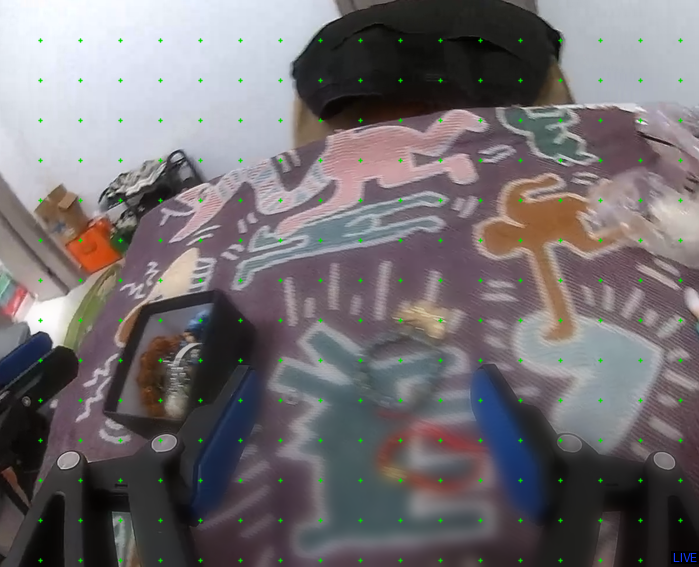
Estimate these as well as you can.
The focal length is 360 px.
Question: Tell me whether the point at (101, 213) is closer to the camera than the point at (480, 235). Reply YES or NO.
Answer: NO

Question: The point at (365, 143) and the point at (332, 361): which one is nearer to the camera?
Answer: point at (332, 361)

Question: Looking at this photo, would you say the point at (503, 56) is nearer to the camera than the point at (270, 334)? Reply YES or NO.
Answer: NO

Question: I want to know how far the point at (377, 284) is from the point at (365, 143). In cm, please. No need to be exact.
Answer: 21

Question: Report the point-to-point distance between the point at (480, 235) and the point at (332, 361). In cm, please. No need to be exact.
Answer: 17

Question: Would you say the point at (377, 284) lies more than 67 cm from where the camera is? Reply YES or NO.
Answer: NO

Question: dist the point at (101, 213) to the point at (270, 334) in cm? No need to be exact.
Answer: 204

